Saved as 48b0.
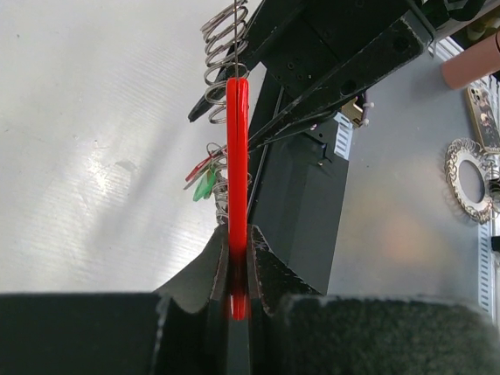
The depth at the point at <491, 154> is 71.7cm.
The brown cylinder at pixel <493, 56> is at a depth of 63.3cm.
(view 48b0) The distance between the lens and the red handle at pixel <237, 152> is 10.4cm.
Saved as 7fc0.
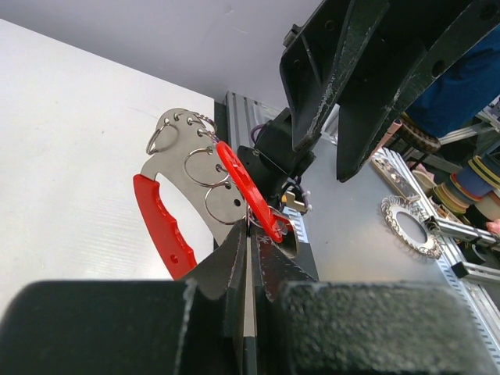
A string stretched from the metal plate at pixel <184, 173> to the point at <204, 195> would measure 1.6cm.
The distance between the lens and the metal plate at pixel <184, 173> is 16.1cm.
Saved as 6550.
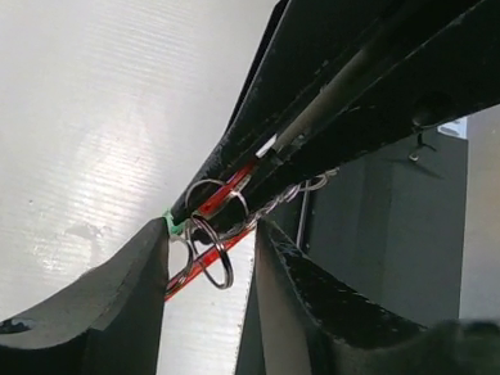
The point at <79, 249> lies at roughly 31.5cm from the camera.
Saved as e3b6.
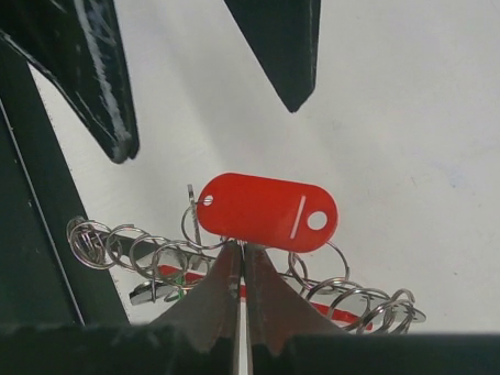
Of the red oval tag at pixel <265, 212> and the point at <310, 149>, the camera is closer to the red oval tag at pixel <265, 212>.
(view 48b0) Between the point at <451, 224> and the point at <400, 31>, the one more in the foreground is the point at <400, 31>.
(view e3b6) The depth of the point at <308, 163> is 37.5cm.
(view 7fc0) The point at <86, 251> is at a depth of 33.5cm.
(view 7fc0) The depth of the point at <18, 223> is 32.3cm.
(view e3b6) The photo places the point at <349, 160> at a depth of 37.8cm.
